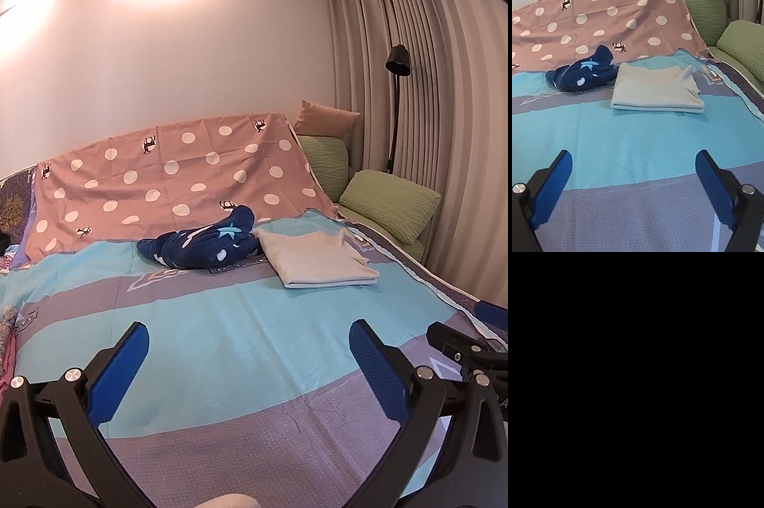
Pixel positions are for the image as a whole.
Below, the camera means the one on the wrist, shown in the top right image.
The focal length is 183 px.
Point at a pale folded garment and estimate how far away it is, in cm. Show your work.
Pixel: (657, 92)
Edges: (614, 85), (698, 89)
Apparent size = √((698 - 614)² + (89 - 85)²) = 84 px
True size ≈ 22.3 cm
Depth = focal length · true size / apparent size = 183 · 22.3 / 84 = 48.6 cm
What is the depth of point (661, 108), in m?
0.42
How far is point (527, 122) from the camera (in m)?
0.41
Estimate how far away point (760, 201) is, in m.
0.06
